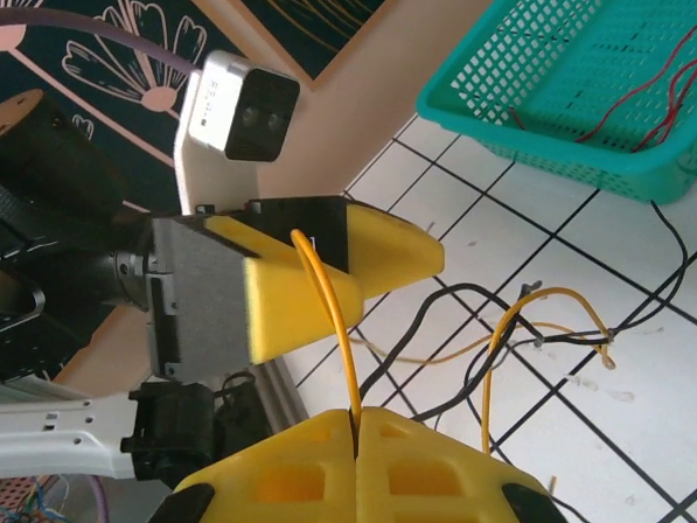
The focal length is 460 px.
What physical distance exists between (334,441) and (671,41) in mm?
528

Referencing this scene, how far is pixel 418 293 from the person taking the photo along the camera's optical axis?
1.573 ft

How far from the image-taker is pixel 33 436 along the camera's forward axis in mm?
369

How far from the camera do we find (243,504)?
2.32 inches

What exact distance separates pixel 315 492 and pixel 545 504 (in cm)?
3.4

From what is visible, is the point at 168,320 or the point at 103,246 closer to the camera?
the point at 168,320

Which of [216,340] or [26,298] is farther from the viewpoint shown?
[26,298]

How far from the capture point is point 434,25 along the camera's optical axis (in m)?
0.676

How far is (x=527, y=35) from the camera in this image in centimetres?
48.7

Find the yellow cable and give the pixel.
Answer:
[339,330]

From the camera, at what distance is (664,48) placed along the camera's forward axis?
43.5cm

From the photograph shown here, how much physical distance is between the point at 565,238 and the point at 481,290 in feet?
0.279

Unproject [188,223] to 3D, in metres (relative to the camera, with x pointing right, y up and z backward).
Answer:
(-0.053, 0.013, -0.153)

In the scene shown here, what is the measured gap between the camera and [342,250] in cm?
26.2

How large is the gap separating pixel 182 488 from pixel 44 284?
0.222 meters

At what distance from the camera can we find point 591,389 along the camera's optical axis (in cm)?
33.2

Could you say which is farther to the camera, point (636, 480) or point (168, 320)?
point (636, 480)

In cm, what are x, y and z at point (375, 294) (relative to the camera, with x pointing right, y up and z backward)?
(1.5, -1.9, -25.8)
